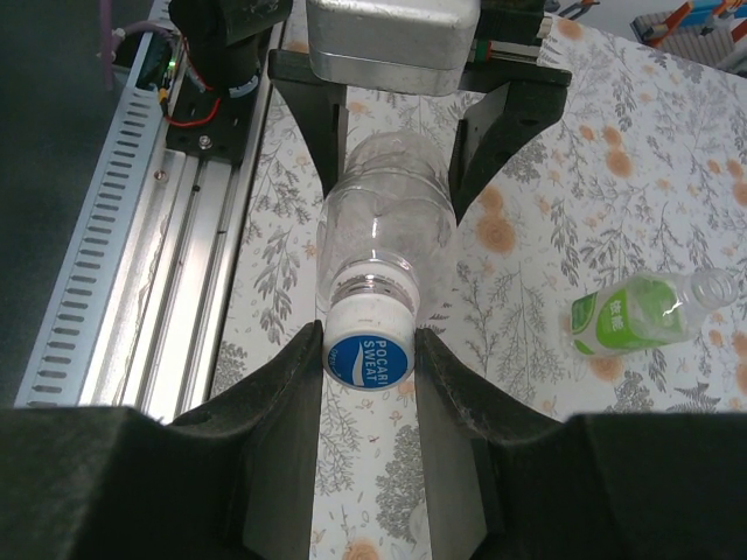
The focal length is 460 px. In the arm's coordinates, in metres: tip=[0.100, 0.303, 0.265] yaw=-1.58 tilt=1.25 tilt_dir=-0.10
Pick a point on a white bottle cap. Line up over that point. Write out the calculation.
White bottle cap: pixel (369, 329)
Spot straight below the gripper: (370, 337)
Offset right in the image ≈ -0.005 m
Offset up in the image ≈ -0.001 m
Image right, in the arm's axes = (cos(yaw), sin(yaw)) = (cos(-1.58), sin(-1.58)) = (-0.009, -1.000)
Image up, in the arm's axes = (-sin(yaw), cos(yaw)) = (1.000, -0.009)
Move = offset right × image right + offset up × image up = -0.005 × (-0.009, -1.000) + (-0.001) × (1.000, -0.009) = (-0.001, 0.005) m
New position = tip + move = (0.100, 0.303) + (-0.001, 0.005) = (0.099, 0.308) m
Distance to move = √((-0.001)² + 0.005²) = 0.005 m
Lined up already (within 0.02 m)? 0.005 < 0.02, so yes
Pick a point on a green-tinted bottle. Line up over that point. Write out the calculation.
Green-tinted bottle: pixel (651, 309)
Spot straight below the gripper: (370, 337)
Offset right in the image ≈ 0.271 m
Offset up in the image ≈ 0.076 m
Image right, in the arm's axes = (cos(yaw), sin(yaw)) = (cos(-1.58), sin(-1.58)) = (-0.009, -1.000)
Image up, in the arm's axes = (-sin(yaw), cos(yaw)) = (1.000, -0.009)
Move = offset right × image right + offset up × image up = 0.271 × (-0.009, -1.000) + 0.076 × (1.000, -0.009) = (0.074, -0.272) m
New position = tip + move = (0.100, 0.303) + (0.074, -0.272) = (0.174, 0.031) m
Distance to move = √(0.074² + (-0.272)²) = 0.282 m
Lined up already (within 0.02 m)? 0.282 ≥ 0.02, so no
